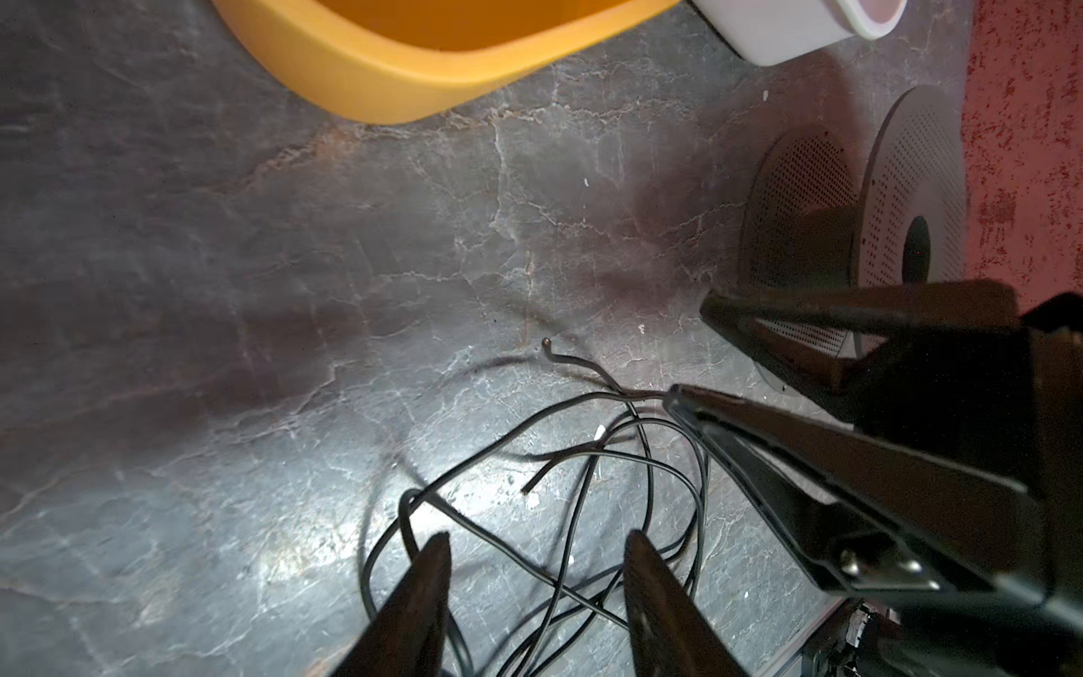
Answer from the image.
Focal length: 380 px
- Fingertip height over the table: 0.077 m
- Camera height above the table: 0.152 m
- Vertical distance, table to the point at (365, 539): 0.000 m
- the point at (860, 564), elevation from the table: 0.114 m
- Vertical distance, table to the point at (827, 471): 0.111 m
